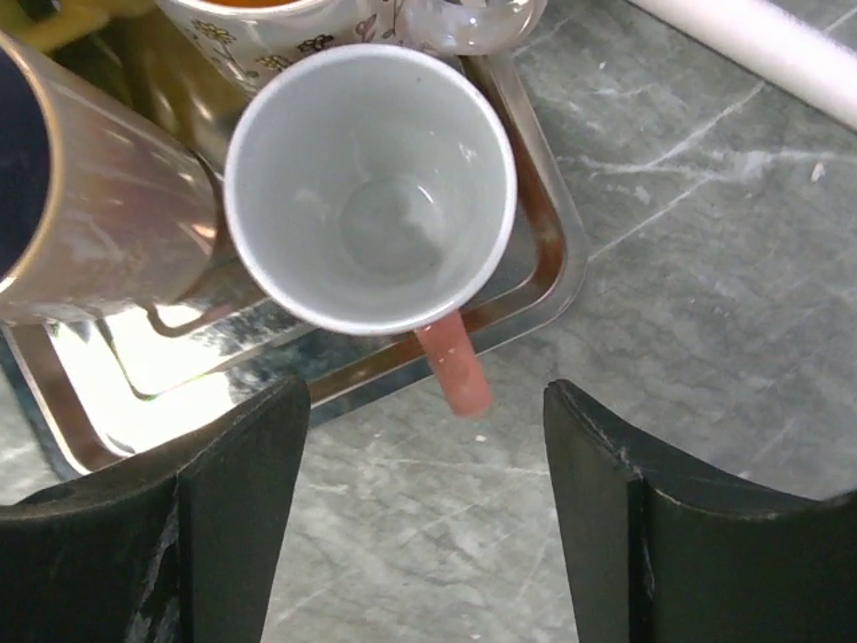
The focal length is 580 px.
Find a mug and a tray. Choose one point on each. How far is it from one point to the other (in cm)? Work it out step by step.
Mug: pixel (372, 170), depth ≈ 24.8 cm
Tray: pixel (127, 378), depth ≈ 26.4 cm
Gap across the image ≈ 14.6 cm
Depth gap = 26.4 - 24.8 = 1.6 cm
Total distance = √(gap across the image² + depth gap²) = √(14.6² + 1.6²) = 14.7 cm
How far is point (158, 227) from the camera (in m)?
0.202
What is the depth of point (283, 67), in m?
0.175
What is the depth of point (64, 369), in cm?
26.2
